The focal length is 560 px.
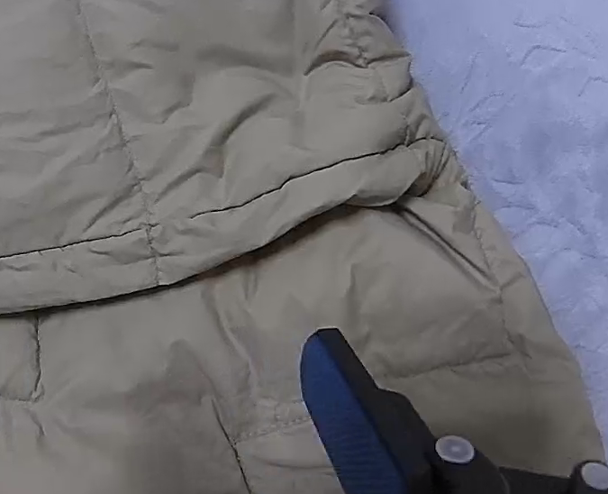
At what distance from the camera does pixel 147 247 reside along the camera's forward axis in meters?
0.192

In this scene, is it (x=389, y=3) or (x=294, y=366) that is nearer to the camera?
(x=294, y=366)

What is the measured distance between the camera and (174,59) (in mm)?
195

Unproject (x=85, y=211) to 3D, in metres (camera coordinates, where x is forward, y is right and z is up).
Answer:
(0.191, -0.080, 0.013)

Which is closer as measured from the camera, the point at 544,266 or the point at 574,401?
the point at 574,401

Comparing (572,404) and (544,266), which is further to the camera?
(544,266)

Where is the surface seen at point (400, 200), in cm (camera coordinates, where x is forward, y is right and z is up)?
(20.0, 3.6, 1.6)

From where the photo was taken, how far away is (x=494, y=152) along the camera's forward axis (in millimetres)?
228

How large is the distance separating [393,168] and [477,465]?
0.125 metres

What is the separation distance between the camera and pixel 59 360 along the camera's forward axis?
20.9 centimetres

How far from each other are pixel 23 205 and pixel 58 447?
100mm

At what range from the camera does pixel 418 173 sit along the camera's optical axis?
0.191 m

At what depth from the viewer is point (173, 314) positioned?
204 millimetres

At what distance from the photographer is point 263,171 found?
19.0 centimetres

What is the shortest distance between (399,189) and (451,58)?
0.278 feet

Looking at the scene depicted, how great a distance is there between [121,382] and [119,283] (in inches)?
1.66

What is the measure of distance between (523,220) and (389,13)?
0.360 feet

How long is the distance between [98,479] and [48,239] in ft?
0.320

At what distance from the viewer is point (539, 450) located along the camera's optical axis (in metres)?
0.185

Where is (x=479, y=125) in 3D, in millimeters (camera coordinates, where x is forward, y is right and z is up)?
(229, 79, 49)

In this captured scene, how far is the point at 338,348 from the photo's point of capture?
0.359 feet
